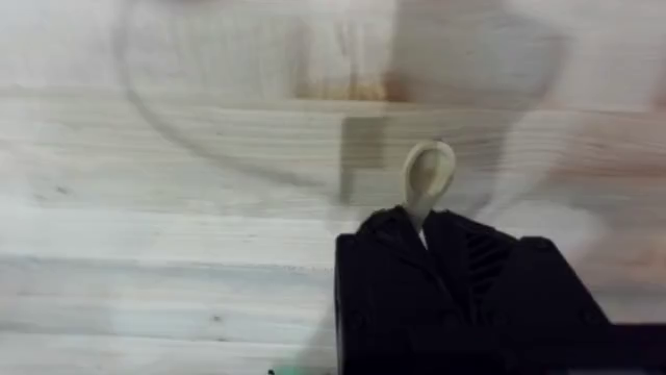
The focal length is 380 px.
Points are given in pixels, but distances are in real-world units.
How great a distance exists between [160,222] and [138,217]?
0.055ft

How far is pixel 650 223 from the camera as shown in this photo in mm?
281

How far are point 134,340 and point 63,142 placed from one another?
0.650ft

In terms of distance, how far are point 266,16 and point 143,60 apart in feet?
0.273

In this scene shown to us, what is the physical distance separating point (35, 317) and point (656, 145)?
515mm

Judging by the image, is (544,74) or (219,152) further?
(219,152)

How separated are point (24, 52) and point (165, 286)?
0.645ft

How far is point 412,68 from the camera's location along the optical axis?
23.1 cm

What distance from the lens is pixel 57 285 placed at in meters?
0.328

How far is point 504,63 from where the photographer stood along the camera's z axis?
0.228 m

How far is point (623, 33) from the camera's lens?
21.7cm

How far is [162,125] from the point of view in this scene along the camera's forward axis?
0.255m

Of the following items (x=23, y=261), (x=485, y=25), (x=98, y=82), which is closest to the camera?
(x=485, y=25)

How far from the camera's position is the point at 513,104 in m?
0.240

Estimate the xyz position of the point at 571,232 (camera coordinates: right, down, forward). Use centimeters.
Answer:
(18.3, 3.1, 28.7)

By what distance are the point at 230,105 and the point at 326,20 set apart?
81 mm

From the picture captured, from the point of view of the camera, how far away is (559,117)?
244mm

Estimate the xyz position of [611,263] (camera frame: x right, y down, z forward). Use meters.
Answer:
(0.223, 0.057, 0.300)

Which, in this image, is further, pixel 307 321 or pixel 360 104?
pixel 307 321

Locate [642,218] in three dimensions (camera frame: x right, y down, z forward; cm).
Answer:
(23.0, 2.0, 27.9)

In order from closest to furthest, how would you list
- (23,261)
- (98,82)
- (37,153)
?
(98,82) → (37,153) → (23,261)

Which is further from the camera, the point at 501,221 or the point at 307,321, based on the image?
the point at 307,321

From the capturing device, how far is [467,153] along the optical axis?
0.847 feet
